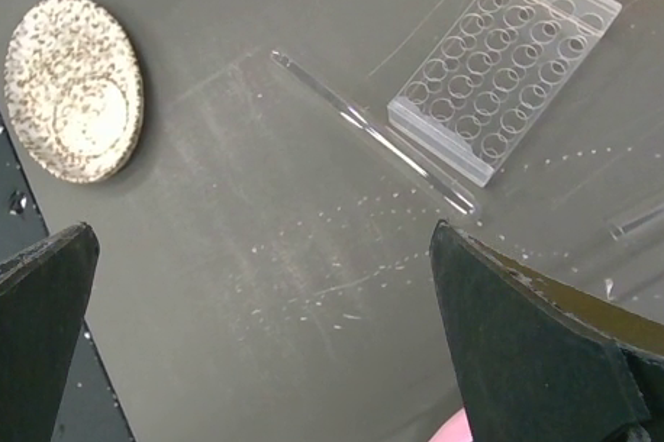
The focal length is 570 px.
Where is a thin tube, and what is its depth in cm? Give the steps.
Location: (445, 186)
Endpoints: (277, 50), (477, 213)
Span in the image = sqrt((477 - 277)**2 + (213 - 50)**2) = 258 px
Actual span ~ 18.2 cm
Distance = focal length * actual span / span in the image = 570 * 18.2 / 258 = 40.2 cm
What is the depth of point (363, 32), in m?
0.41
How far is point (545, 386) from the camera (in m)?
0.09
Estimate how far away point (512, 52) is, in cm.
35.1
